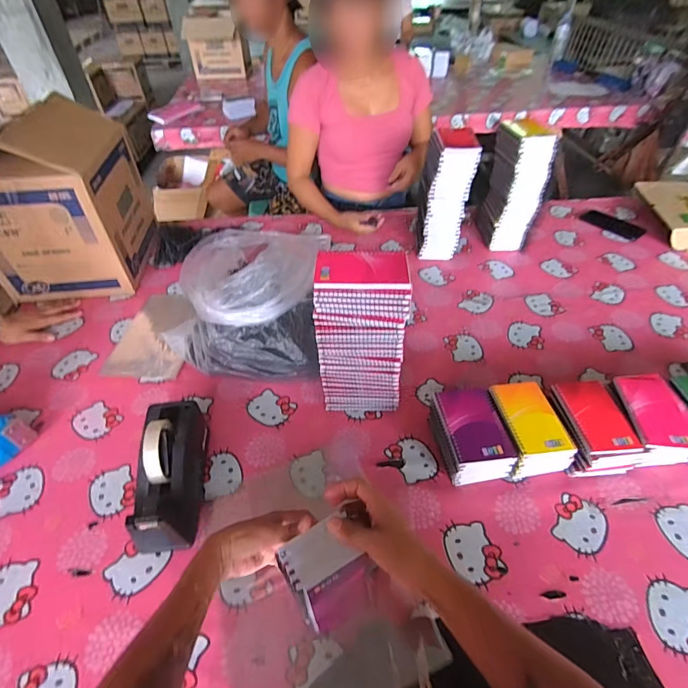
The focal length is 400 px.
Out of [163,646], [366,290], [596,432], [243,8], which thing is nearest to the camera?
[163,646]

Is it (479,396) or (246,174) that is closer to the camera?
(479,396)

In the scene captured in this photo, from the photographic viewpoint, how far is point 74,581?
55.5 centimetres

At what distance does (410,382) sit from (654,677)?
20.03 inches

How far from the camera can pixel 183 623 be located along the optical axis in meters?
0.399

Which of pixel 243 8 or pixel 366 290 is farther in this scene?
pixel 243 8

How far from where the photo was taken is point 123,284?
0.978 metres

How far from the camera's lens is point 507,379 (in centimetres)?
79.7

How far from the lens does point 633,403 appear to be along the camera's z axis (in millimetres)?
662

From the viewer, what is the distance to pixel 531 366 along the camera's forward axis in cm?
81.9

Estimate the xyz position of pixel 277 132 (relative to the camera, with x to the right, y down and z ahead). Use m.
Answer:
(-0.280, -0.886, 1.675)

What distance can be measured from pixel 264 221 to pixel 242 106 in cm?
125.4

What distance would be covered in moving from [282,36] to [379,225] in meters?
0.904

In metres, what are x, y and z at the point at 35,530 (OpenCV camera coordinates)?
(-0.463, 0.280, 0.601)

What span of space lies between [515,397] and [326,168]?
0.915m

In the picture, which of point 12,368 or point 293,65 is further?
point 293,65

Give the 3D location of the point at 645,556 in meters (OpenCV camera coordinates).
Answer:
(0.432, 0.304, 0.574)

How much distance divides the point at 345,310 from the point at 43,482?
22.82 inches

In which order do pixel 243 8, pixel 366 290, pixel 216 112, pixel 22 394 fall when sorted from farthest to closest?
pixel 216 112
pixel 243 8
pixel 22 394
pixel 366 290

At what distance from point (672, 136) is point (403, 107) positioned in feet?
5.427

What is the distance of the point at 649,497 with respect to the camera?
0.637 m

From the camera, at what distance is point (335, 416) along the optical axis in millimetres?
736

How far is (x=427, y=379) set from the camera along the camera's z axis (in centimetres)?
79.4
